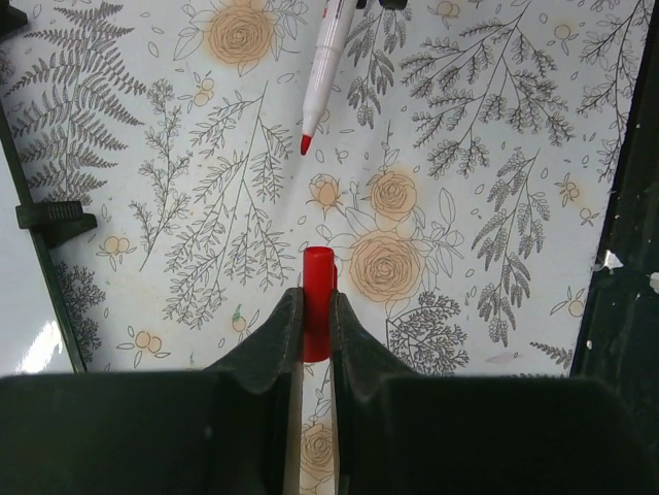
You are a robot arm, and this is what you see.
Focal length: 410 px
which is nearer, the spot at pixel (491, 99) or the red cap at pixel (319, 276)
A. the spot at pixel (491, 99) B. the red cap at pixel (319, 276)
-> B
Distance from the spot at pixel (35, 110) to the red cap at pixel (319, 276)?
A. 25 centimeters B. 6 centimeters C. 3 centimeters D. 12 centimeters
-> A
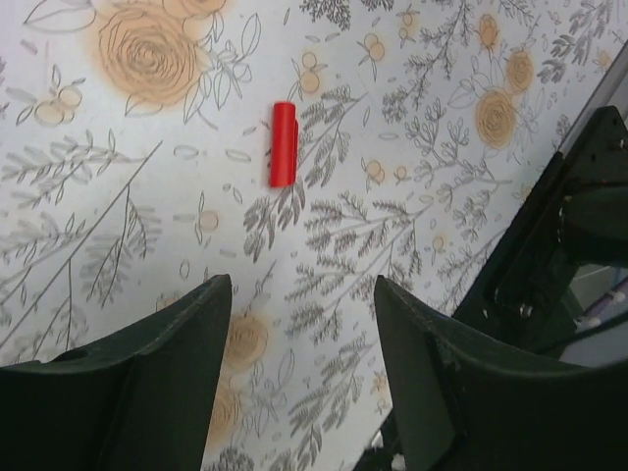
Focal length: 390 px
which is nearer, the red cap at pixel (282, 143) or the spot at pixel (29, 276)
A. the red cap at pixel (282, 143) B. the spot at pixel (29, 276)
-> B
Distance from the red cap at pixel (282, 143) to the spot at pixel (391, 204)?
A. 8 centimeters B. 4 centimeters
-> A
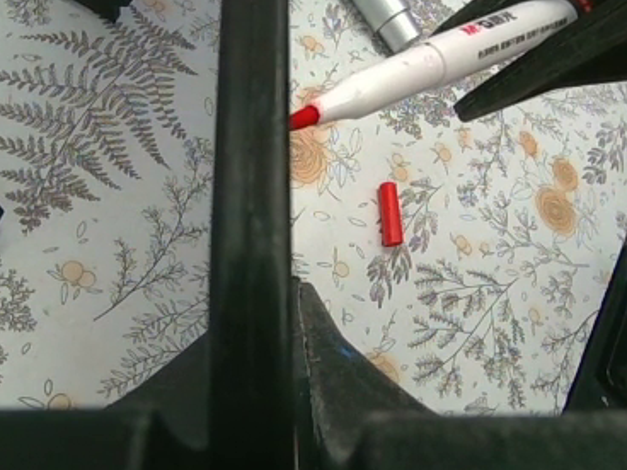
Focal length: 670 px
which is nearer, the black bar at pixel (253, 104) or the spot at pixel (595, 33)
A. the black bar at pixel (253, 104) B. the spot at pixel (595, 33)
-> A
Distance from the spot at pixel (595, 33) to the black bar at pixel (253, 104)?
A. 10 centimeters B. 21 centimeters
-> A
